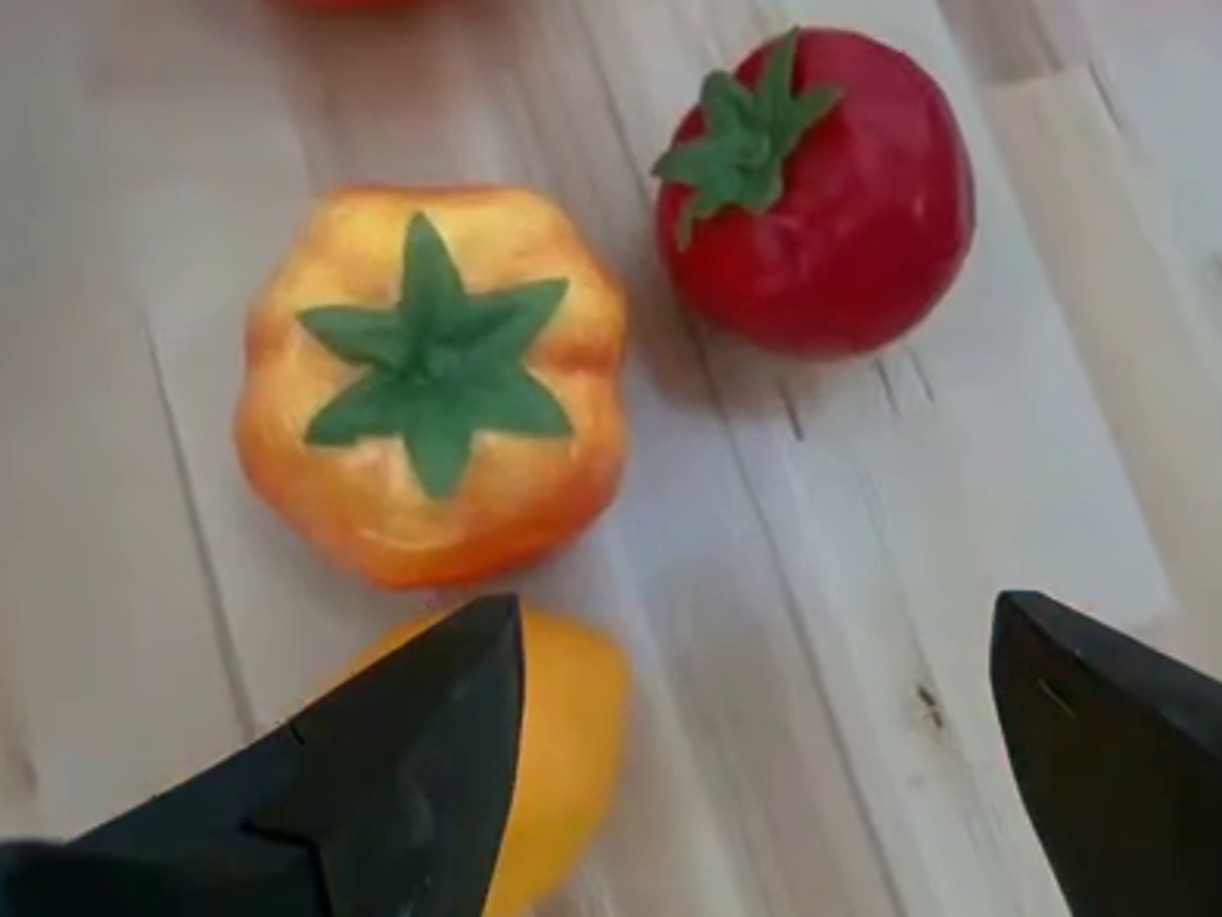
**Does moving the red fruit near (816, 166) a short way to the left in the image take it farther from the yellow fruit near (573, 660)?**
No

**If the robot finishes with the red fruit near (816, 166) and moves on to the yellow fruit near (573, 660), is its sideways motion in the image to the right or left?**
Left

**If detections are sorted by top-left-origin y in descending order, which comes first, the red fruit near (816, 166) or the yellow fruit near (573, 660)?**
The yellow fruit

